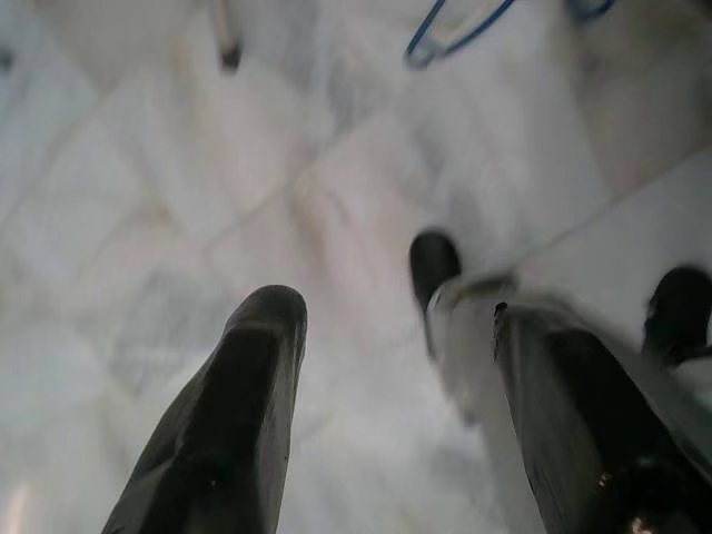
The spot at pixel (36, 408) — depth (cm)?
~79.2 centimeters
how far away is the spot at pixel (333, 16) from the camera in this shot
Report lengths in cm.
~62.1 centimeters
How far away does the spot at pixel (583, 69) sit from the point where this was shot (cm)?
~59.2 centimeters
What's the camera depth reading for the spot at pixel (61, 30) (cm)?
~72.1 centimeters
What's the range from the camera to the spot at pixel (384, 108) (cm)?
~62.8 centimeters
Is the gap between the camera and the spot at pixel (309, 482) smaller than 50 centimeters?
no
